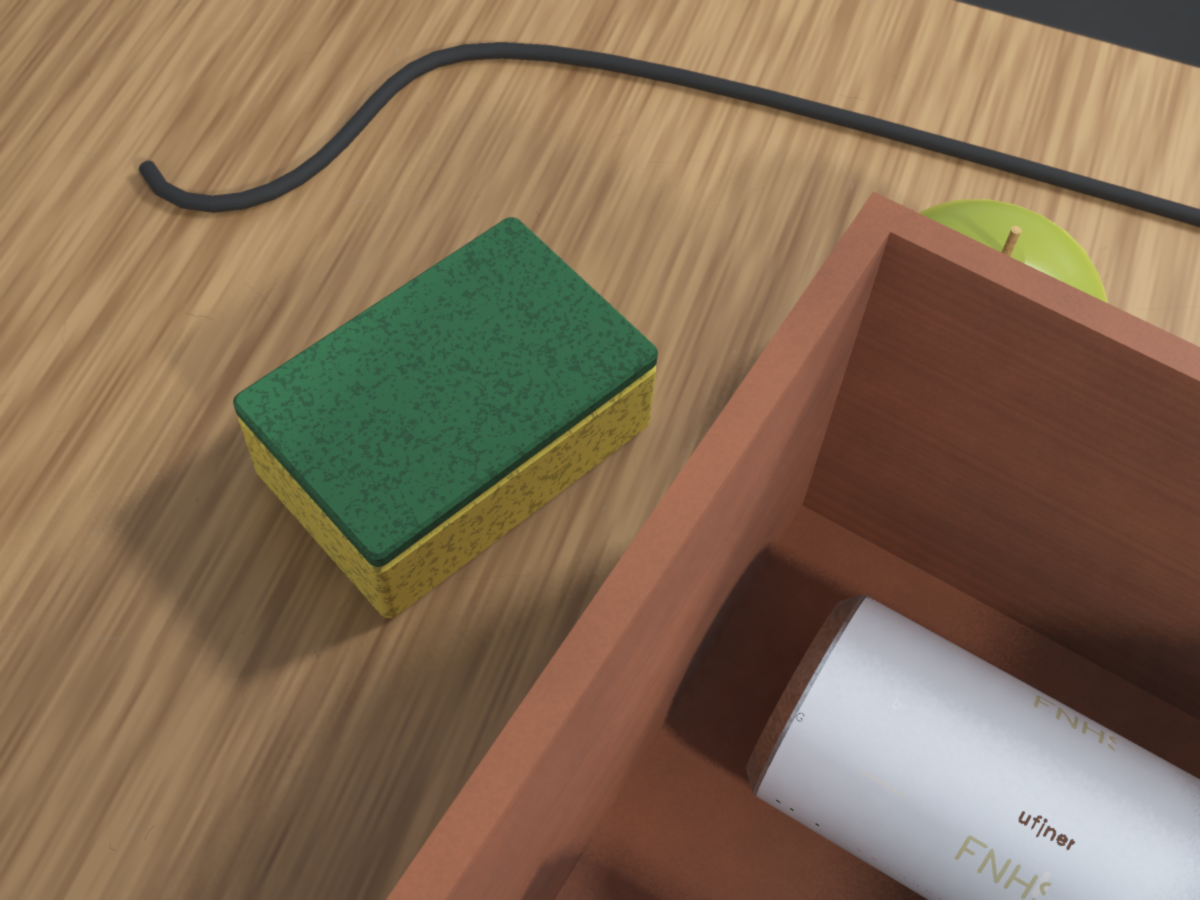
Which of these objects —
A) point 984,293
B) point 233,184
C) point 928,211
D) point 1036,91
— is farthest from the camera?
point 1036,91

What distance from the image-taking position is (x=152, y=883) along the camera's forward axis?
1.134ft

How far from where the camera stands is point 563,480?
0.396 meters

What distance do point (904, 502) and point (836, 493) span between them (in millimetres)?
21

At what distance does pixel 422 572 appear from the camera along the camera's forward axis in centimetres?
37.2

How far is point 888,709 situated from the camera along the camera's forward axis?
12.39 inches

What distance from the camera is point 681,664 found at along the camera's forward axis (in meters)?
0.340

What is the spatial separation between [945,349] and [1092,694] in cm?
11.4

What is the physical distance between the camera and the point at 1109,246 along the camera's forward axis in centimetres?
45.3

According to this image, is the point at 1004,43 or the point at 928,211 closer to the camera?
the point at 928,211

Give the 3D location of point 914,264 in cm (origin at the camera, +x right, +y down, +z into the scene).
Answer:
(6.5, -3.8, 30.2)

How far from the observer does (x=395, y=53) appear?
0.484 m

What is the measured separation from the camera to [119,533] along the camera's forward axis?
1.284 ft

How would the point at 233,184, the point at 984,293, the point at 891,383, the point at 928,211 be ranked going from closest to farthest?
the point at 984,293 < the point at 891,383 < the point at 928,211 < the point at 233,184

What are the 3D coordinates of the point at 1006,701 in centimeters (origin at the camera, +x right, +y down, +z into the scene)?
(8.8, 5.4, 31.9)

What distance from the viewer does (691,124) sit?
472 mm

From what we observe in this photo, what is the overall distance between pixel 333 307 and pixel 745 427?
0.633ft

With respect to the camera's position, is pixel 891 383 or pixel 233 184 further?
pixel 233 184

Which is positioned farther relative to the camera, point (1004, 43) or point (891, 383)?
point (1004, 43)

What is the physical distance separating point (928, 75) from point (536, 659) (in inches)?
9.57

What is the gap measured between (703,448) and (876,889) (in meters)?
0.137

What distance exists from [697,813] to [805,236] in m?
0.184

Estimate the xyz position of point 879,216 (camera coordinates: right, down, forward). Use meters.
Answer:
(0.057, -0.048, 0.301)
